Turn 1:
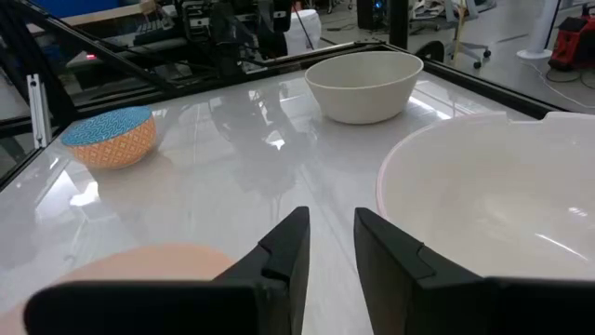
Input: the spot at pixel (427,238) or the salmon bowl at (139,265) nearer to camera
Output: The spot at pixel (427,238)
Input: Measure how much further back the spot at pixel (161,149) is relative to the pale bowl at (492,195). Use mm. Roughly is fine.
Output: 190 millimeters
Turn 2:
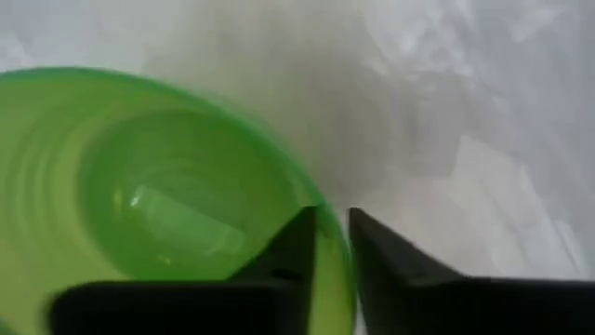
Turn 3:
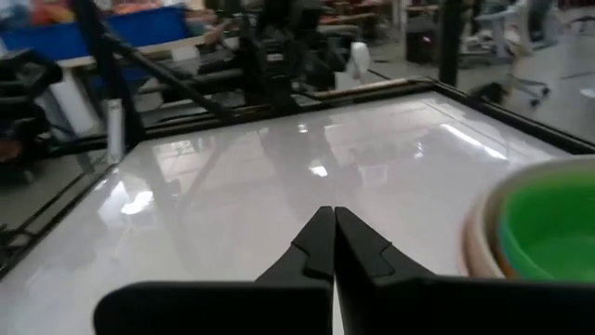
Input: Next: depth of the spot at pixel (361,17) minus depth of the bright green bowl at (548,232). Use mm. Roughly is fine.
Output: 3245 millimeters
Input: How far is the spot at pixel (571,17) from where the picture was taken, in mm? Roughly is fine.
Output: 2731 millimeters
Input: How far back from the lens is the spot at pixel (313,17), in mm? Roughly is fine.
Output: 520 millimeters
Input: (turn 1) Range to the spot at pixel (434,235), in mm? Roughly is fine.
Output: 225 millimeters
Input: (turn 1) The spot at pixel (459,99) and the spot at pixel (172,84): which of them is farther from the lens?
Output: The spot at pixel (172,84)
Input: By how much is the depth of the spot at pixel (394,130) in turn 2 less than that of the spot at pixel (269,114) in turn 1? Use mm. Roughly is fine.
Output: 367 millimeters
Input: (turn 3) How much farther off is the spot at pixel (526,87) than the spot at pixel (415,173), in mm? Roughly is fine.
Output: 2163 millimeters
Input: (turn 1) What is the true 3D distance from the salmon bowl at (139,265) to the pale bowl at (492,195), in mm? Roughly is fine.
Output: 297 millimeters
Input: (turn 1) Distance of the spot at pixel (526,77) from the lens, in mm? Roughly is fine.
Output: 2213 millimeters
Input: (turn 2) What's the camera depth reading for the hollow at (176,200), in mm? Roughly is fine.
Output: 125 millimeters
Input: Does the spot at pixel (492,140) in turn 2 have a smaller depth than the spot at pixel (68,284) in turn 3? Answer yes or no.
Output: Yes
